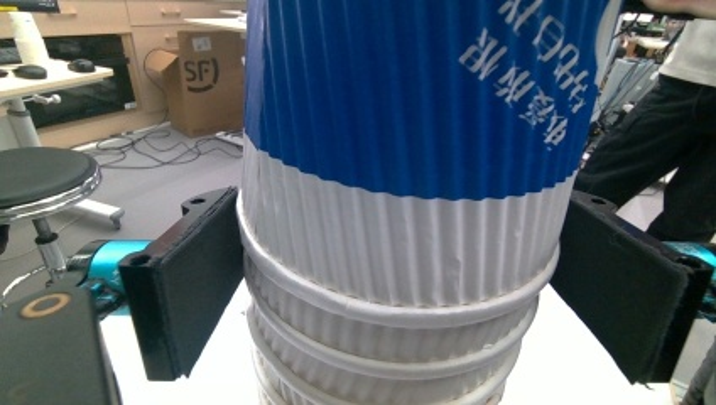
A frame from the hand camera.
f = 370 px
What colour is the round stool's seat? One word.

Black

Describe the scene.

A stack of upturned, ribbed paper cups with a blue band and white lettering sits between two black gripper jaws above a bright white surface. Behind it is a room with a round stool, a cardboard box marked SF, loose cables on the floor and wooden drawers. Part of a person in dark trousers is visible on the right.

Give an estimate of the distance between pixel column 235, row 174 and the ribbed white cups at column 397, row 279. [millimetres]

2098 mm.

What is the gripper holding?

It is holding an upside-down stack of ribbed blue and white paper cups.

